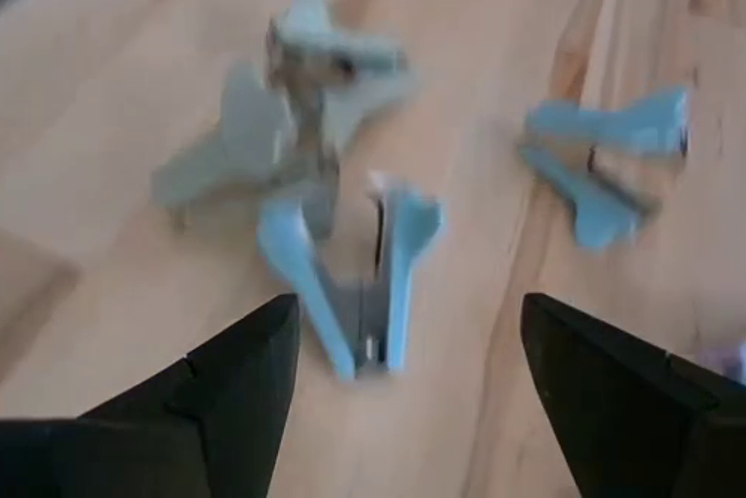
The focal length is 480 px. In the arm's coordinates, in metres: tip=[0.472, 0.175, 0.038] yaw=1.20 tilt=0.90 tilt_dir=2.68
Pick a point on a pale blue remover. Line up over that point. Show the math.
Pale blue remover: pixel (364, 289)
Going straight down, the gripper lands at: (397, 349)
Gap right in the picture ≈ -0.011 m
Gap up in the picture ≈ 0.016 m
Picture right, in the arm's axes = (cos(yaw), sin(yaw)) = (cos(1.20), sin(1.20)) = (0.362, 0.932)
Picture up, in the arm's axes = (-sin(yaw), cos(yaw)) = (-0.932, 0.362)
Move = gap right × picture right + gap up × picture up = -0.011 × (0.362, 0.932) + 0.016 × (-0.932, 0.362) = (-0.019, -0.004) m
New position = tip + move = (0.472, 0.175) + (-0.019, -0.004) = (0.453, 0.171) m
Distance to move = √((-0.019)² + (-0.004)²) = 0.019 m
Already lined up (within 0.02 m)? 0.019 < 0.02, so yes
